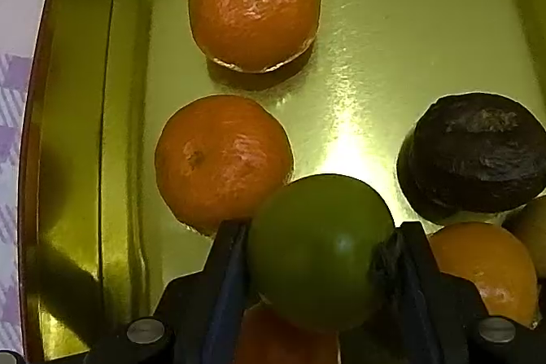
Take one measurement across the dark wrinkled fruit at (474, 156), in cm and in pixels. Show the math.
Physical size ≈ 3.6 cm
Opposite edges: (465, 93), (483, 217)
Size in pixels = √((483 - 465)² + (217 - 93)²) = 125 px
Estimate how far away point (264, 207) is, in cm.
11.2
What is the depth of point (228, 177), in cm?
12.0
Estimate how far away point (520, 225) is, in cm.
13.1
